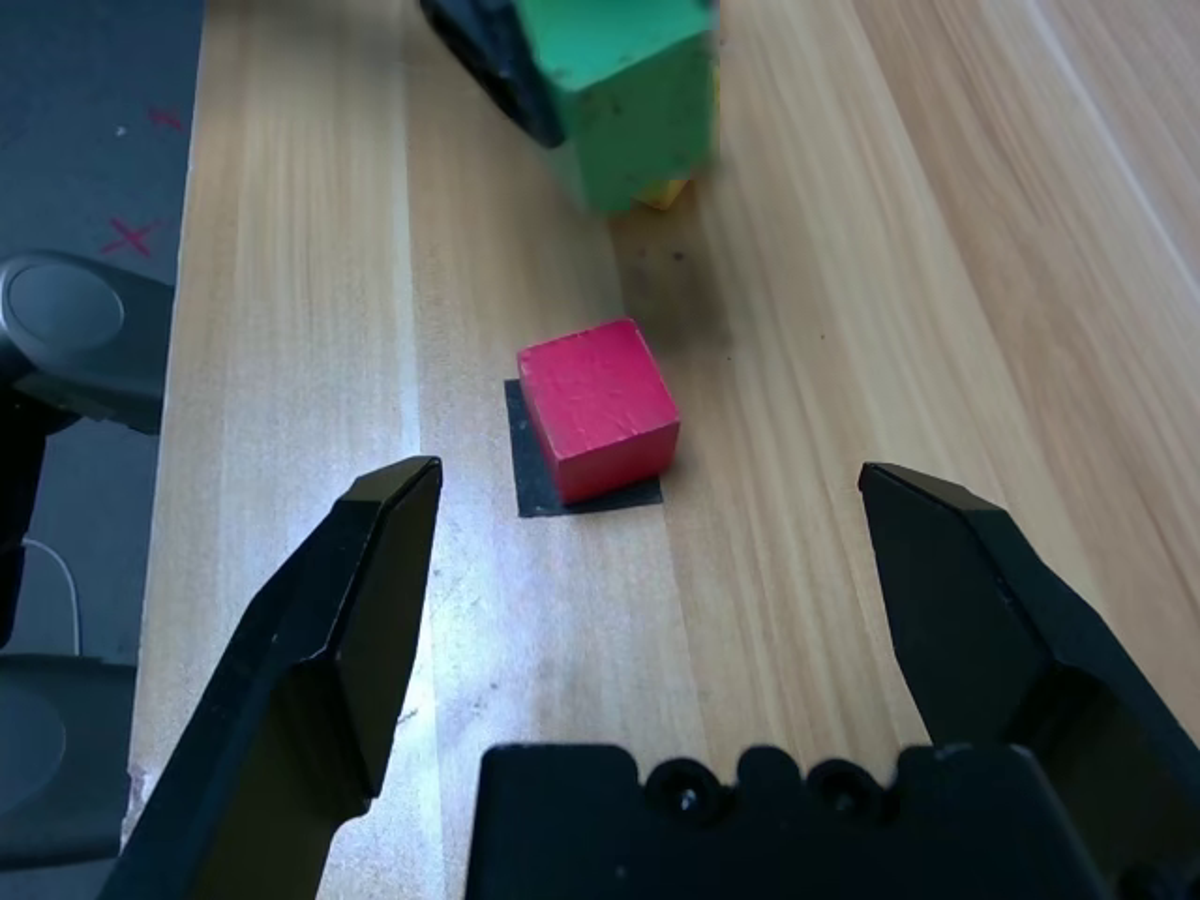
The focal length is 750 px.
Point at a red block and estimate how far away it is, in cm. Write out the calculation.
Position in the image: (597, 405)
Opposite edges: (576, 333), (627, 484)
Apparent size = √((627 - 576)² + (484 - 333)²) = 159 px
Physical size ≈ 5.2 cm
Distance from the camera = focal length · physical size / apparent size = 750 · 5.2 / 159 = 24.5 cm
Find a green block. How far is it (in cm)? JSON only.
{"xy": [617, 77], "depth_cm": 16.7}
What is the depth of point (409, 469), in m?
0.12
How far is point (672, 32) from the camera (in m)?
0.17
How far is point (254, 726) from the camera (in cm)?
7.1
